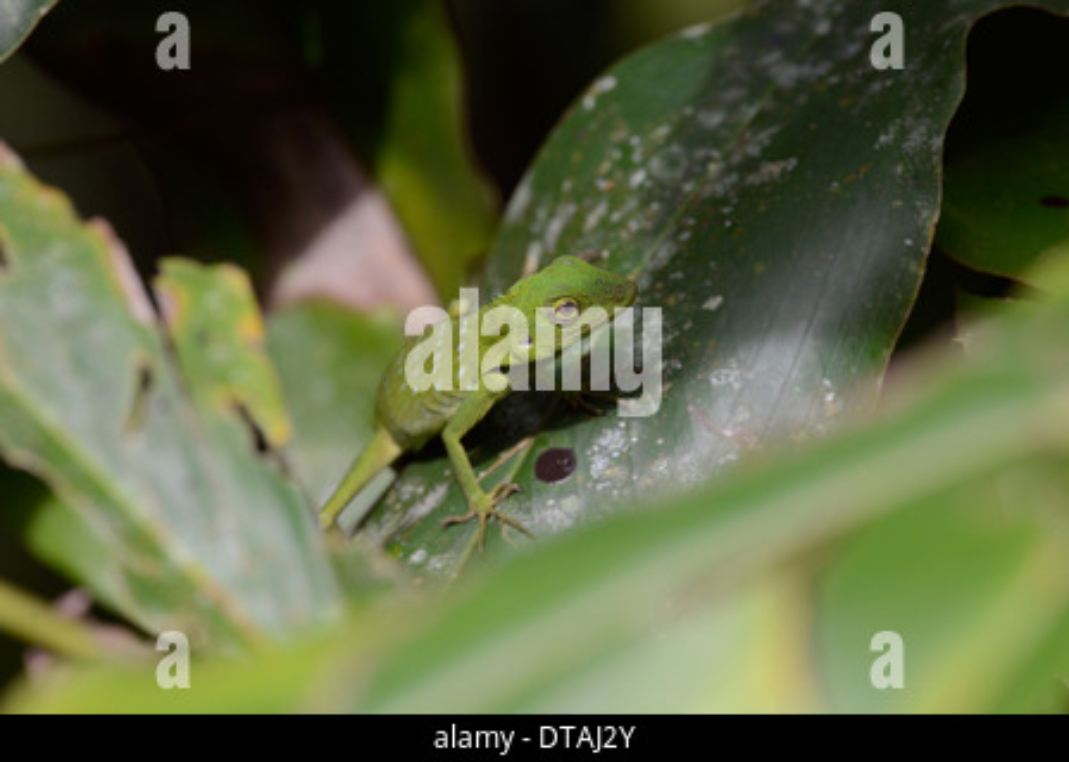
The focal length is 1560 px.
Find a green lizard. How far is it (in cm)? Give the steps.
Location: (477, 401)
Edges: (324, 527), (603, 270)
Span in pixels = √((603 - 324)² + (527 - 270)²) = 379 px
Actual span ≈ 6.0 cm
Depth = focal length · actual span / span in pixels = 1560 · 6.0 / 379 = 24.7 cm
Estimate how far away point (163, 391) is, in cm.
18.0
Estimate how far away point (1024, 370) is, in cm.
13.6
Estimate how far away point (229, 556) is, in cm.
17.1
